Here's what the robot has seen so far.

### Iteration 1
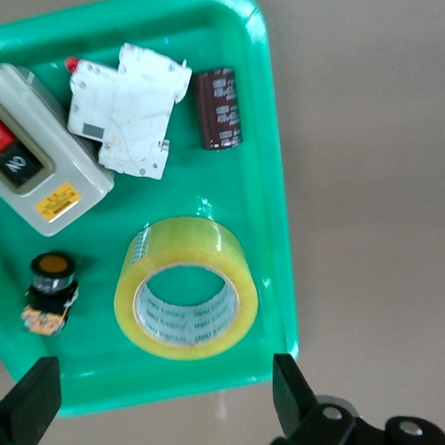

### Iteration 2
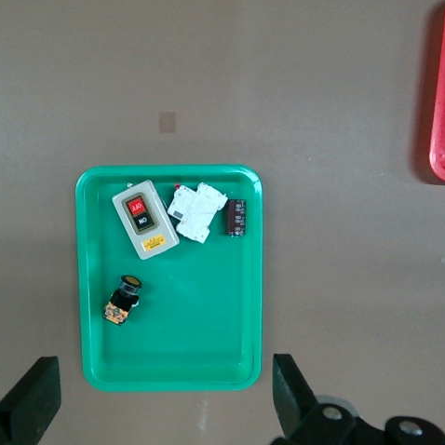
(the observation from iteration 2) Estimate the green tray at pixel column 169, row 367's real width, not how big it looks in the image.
10.4 inches, roughly.
